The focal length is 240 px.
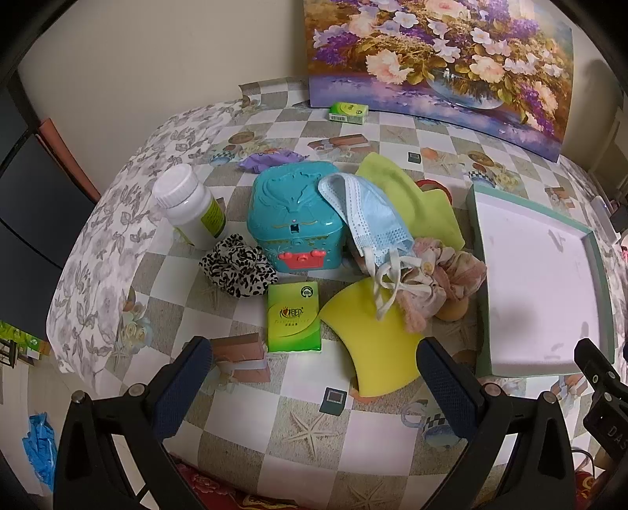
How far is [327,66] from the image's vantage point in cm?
34.0

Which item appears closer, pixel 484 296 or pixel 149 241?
pixel 484 296

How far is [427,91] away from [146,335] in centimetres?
60.8

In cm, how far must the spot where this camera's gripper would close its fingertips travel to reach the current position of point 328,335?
9.8

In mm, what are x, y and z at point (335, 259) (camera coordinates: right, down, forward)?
(22, -10, 233)

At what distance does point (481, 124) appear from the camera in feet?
1.096

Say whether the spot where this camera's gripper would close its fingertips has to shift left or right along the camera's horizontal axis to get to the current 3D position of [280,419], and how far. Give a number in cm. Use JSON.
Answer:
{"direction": "left", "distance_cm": 3.0}

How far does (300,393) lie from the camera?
0.202 meters

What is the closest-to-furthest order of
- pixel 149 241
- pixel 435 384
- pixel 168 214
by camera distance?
1. pixel 435 384
2. pixel 168 214
3. pixel 149 241

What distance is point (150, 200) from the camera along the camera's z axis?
35.7 cm

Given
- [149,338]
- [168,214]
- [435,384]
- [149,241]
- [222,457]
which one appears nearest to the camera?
[435,384]

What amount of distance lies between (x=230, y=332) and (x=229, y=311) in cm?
2.4

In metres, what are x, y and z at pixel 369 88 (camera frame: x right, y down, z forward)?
(0.109, -0.348, 0.359)

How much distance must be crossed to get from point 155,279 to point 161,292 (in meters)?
0.027

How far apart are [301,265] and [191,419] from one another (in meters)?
0.203

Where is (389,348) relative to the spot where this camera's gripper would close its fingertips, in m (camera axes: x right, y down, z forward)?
(0.062, 0.029, 0.050)

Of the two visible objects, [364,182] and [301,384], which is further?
[301,384]

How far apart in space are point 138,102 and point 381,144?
81.6 cm

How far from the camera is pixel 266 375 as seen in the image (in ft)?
0.697

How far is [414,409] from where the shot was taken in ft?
0.595

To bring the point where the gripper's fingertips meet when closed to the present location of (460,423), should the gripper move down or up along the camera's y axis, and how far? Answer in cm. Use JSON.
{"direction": "down", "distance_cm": 2.0}

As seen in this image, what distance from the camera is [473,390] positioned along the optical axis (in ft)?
0.203

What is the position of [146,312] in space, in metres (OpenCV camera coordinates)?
(-0.216, 0.056, 0.256)

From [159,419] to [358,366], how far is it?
0.155 metres

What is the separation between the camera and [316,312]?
212mm

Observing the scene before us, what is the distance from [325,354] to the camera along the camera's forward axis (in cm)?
21.6

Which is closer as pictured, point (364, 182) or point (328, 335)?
point (364, 182)
